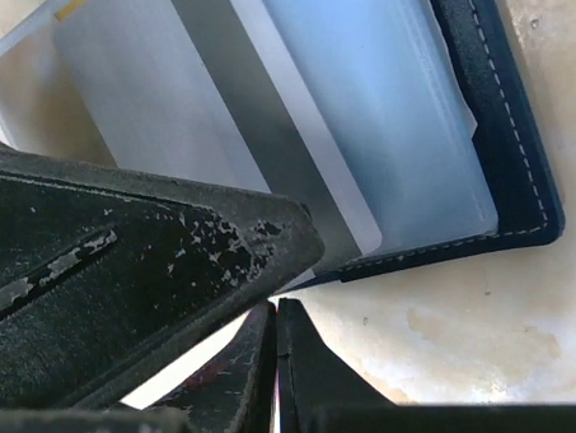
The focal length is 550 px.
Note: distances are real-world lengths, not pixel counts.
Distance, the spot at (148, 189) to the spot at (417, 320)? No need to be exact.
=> approximately 8 centimeters
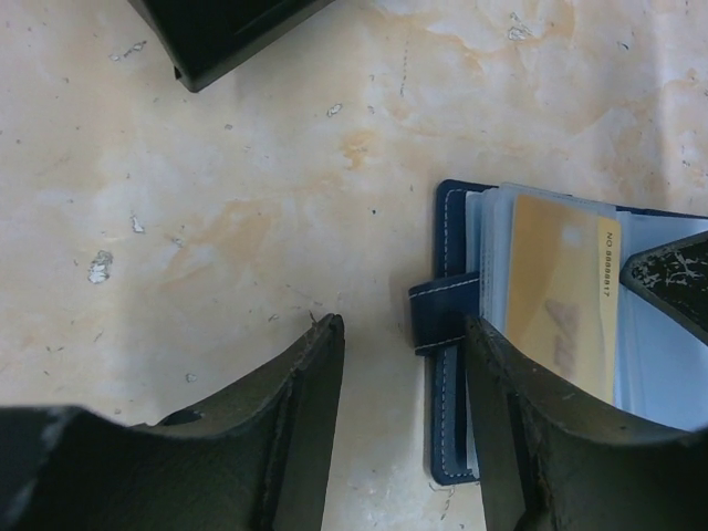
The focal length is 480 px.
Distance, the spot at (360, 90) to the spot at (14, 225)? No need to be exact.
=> approximately 11 centimeters
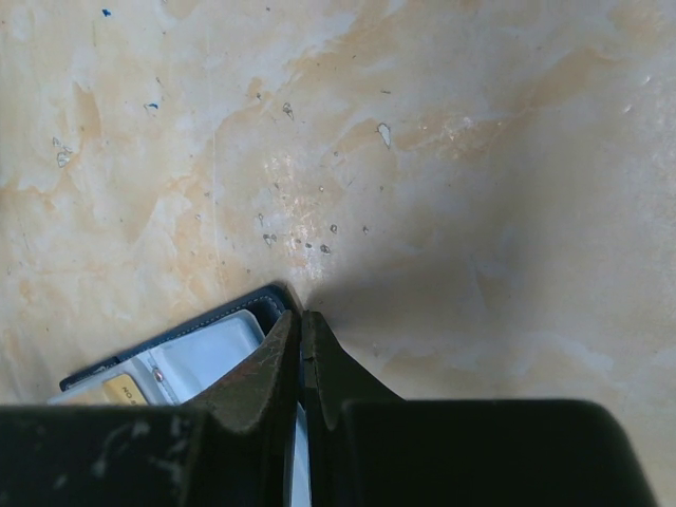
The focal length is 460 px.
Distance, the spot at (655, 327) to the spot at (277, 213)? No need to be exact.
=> approximately 10 centimeters
